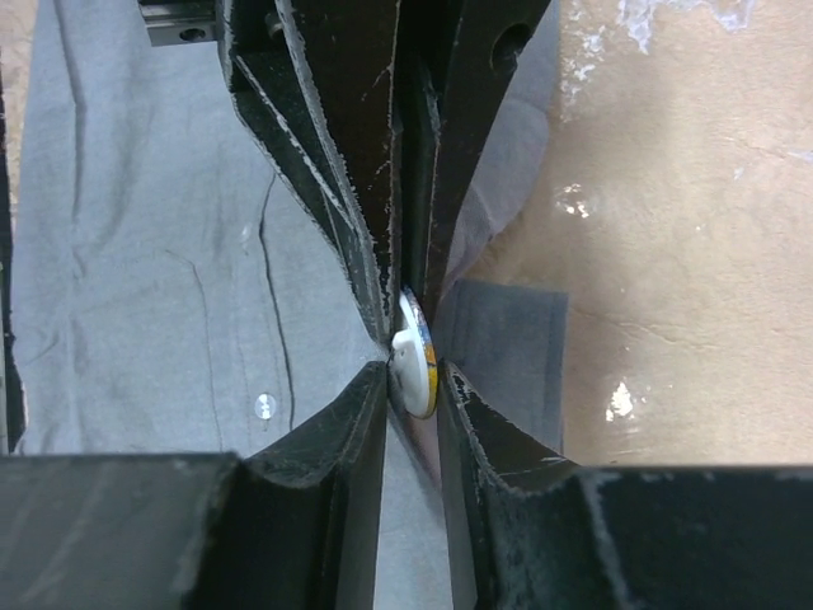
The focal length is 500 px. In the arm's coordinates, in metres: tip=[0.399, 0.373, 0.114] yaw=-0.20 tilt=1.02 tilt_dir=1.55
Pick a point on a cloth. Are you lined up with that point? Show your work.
Cloth: at (182, 299)
Going straight down, the gripper lands at: (411, 373)
Offset right in the picture: about -0.165 m
Offset up in the picture: about 0.042 m
Picture right, in the arm's axes = (cos(yaw), sin(yaw)) = (cos(-0.20), sin(-0.20)) = (0.980, -0.199)
Picture up, in the arm's axes = (-sin(yaw), cos(yaw)) = (0.199, 0.980)
Move = offset right * picture right + offset up * picture up = -0.165 * (0.980, -0.199) + 0.042 * (0.199, 0.980) = (-0.153, 0.074) m
Target = tip + move = (0.399, 0.373) + (-0.153, 0.074) = (0.246, 0.447) m
Length of the move = sqrt((-0.153)^2 + 0.074^2) = 0.170 m
Lined up (within 0.02 m)? 0.170 >= 0.02, so no
